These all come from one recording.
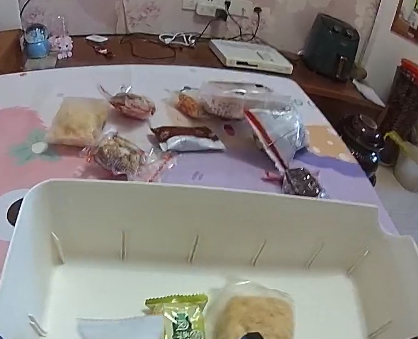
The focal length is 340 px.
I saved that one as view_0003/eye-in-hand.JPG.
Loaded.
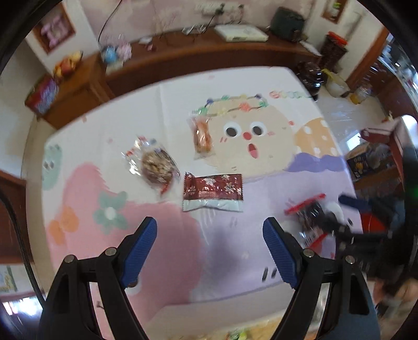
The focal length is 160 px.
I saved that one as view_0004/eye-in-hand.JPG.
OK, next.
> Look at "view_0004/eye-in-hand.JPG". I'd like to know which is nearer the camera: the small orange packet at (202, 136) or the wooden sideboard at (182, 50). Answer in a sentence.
The small orange packet is the nearer one.
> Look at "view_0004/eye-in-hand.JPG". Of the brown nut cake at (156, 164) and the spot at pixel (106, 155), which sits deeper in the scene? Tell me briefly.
The spot at pixel (106, 155).
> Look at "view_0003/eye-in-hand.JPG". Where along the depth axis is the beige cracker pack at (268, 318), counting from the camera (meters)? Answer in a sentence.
It's roughly 0.234 metres from the lens.
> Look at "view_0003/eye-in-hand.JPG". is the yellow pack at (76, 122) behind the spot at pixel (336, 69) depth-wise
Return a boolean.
False
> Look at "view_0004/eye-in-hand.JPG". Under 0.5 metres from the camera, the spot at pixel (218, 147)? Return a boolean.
True
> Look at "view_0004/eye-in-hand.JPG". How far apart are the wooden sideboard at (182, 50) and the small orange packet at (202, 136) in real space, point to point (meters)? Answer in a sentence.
My estimate is 0.885 metres.
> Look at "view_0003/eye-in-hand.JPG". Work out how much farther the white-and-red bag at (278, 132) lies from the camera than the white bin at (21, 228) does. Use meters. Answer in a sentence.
I'd say 0.208 metres.
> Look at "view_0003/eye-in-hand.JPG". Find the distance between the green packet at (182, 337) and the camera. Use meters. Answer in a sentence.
It's roughly 0.222 metres from the lens.
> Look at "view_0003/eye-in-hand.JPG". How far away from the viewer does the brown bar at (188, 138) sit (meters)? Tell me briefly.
Somewhere near 0.400 metres.
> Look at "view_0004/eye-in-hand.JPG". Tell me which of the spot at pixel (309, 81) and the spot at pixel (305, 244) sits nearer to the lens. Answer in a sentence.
The nearer one is the spot at pixel (305, 244).
